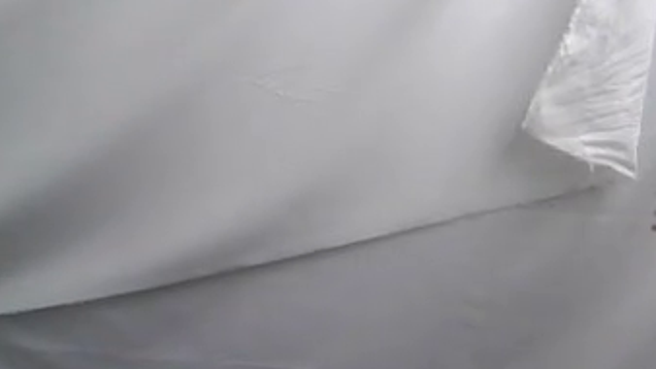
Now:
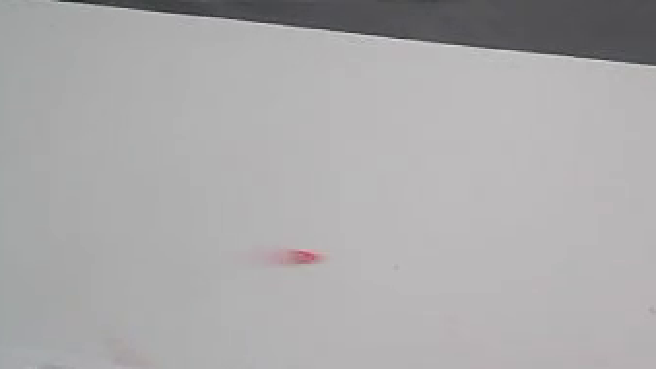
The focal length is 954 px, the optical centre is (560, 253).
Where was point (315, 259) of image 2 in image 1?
out of view
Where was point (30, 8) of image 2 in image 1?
out of view
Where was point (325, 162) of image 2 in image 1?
out of view
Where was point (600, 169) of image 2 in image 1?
out of view
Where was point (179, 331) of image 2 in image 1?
out of view
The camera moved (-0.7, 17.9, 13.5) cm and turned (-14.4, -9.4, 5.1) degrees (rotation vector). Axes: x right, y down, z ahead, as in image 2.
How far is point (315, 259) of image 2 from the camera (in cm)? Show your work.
Match in image 1: out of view, so can't triangulate
Estimated depth ≈ 46.8 cm
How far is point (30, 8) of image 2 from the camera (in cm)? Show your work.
Match in image 1: out of view, so can't triangulate
Estimated depth ≈ 72.0 cm
